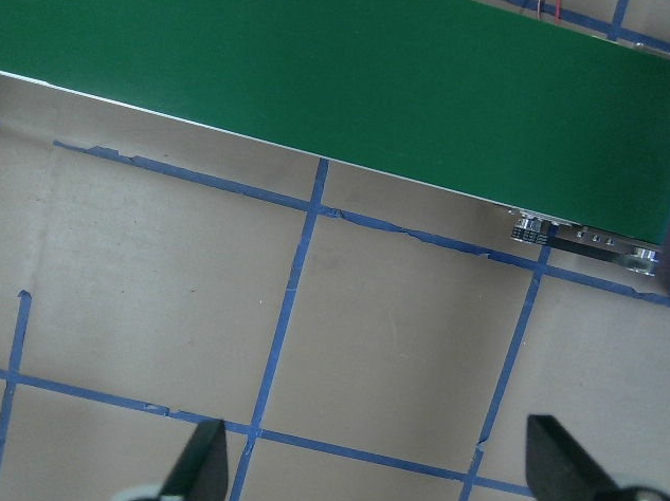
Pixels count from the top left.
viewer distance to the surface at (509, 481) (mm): 541
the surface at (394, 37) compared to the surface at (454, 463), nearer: surface at (394, 37)
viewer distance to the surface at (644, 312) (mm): 515
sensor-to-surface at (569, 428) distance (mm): 534
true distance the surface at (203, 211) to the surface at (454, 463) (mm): 378
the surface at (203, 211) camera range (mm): 479
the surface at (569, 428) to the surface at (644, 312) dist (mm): 148
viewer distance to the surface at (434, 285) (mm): 500
